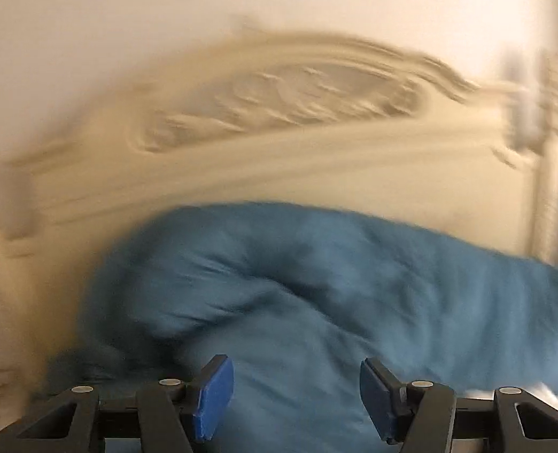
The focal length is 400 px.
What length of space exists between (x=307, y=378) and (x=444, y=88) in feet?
2.645

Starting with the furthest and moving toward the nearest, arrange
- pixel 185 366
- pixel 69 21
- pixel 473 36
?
pixel 473 36, pixel 69 21, pixel 185 366

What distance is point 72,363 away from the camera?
3.051 ft

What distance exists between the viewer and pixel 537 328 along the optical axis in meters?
0.780

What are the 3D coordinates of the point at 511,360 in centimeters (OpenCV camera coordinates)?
(50.3, 27.8, 72.4)

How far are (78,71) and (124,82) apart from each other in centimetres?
13.5

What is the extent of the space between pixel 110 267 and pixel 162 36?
1.894 ft

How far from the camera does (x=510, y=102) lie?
100.0cm

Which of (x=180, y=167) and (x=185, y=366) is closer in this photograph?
(x=185, y=366)

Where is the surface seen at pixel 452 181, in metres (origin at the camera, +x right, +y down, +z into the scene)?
(0.485, -0.136, 1.049)

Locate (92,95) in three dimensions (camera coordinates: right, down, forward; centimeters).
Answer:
(-47.4, -34.7, 90.8)

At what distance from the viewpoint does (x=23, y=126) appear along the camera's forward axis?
89.5cm

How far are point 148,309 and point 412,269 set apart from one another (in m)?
0.569

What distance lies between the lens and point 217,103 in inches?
35.52

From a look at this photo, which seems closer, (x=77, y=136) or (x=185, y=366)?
(x=185, y=366)

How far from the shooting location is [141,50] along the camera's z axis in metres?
0.895

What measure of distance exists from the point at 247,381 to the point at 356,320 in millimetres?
239

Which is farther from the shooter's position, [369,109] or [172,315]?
[369,109]

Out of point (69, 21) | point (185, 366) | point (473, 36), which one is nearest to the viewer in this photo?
point (185, 366)

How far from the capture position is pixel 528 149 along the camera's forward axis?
1.099 m

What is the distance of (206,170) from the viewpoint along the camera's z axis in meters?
0.933

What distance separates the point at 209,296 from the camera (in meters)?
0.754

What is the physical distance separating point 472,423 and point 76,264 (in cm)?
107.1
